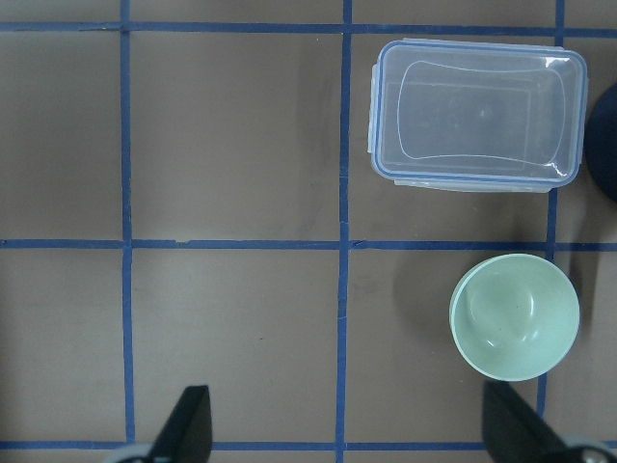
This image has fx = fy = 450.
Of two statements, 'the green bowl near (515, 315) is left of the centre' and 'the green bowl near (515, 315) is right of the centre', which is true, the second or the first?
the second
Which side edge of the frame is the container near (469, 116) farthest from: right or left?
left
